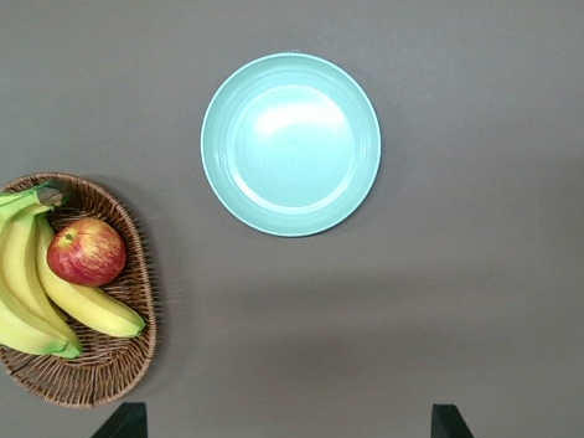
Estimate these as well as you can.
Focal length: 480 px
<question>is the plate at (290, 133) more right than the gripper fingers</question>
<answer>No.</answer>
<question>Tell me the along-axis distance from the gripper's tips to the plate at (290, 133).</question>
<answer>About 0.391 metres.</answer>
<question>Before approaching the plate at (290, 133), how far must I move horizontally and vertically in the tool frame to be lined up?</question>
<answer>Left 0.025 metres / up 0.140 metres.</answer>
